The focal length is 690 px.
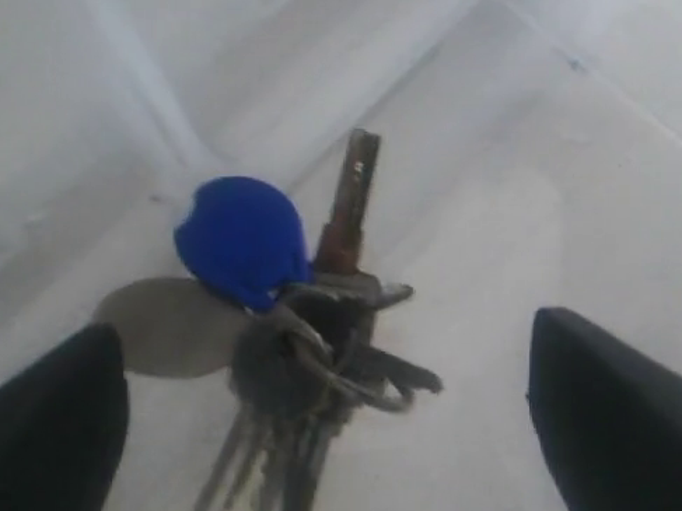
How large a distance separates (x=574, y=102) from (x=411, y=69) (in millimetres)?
70

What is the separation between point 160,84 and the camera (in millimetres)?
300

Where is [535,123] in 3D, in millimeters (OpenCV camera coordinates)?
(81, -55, 287)

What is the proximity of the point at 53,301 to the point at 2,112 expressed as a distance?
8.4 centimetres

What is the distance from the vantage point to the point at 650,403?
0.273 feet

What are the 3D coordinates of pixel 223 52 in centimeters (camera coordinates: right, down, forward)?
(-5.3, -9.2, 30.5)

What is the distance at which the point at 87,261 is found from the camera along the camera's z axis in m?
0.274

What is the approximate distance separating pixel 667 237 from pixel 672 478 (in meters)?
0.216

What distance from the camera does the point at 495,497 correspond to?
23.9cm

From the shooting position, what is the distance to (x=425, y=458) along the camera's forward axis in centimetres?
24.3

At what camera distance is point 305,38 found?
0.306 m

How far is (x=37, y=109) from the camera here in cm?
29.0

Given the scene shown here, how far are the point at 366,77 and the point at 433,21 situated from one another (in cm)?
4.2

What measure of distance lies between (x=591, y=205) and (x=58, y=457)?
23.0 centimetres

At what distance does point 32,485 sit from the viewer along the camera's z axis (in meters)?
0.088

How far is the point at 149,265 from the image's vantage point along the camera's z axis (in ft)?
0.892

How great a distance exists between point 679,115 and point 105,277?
0.791 ft

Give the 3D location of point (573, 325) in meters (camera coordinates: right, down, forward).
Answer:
(0.036, 0.011, 0.109)
